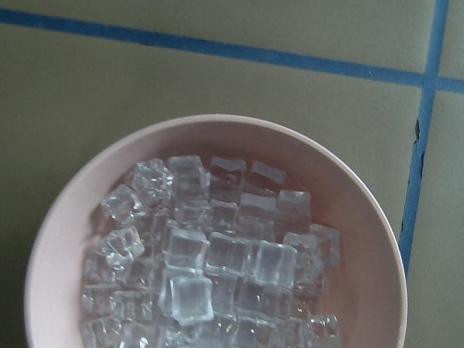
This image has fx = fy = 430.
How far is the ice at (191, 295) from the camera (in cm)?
27.4
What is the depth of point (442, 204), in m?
0.33
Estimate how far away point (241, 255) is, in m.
0.27
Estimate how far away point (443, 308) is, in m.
0.33
